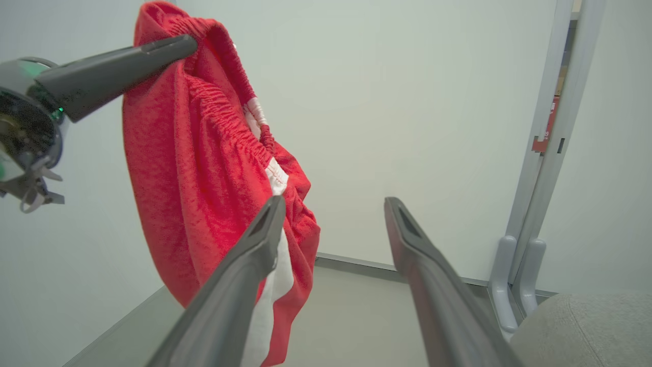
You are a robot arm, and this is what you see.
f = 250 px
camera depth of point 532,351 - 33.7 cm
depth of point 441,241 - 70.0 cm
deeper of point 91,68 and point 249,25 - point 249,25
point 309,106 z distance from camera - 69.5 cm
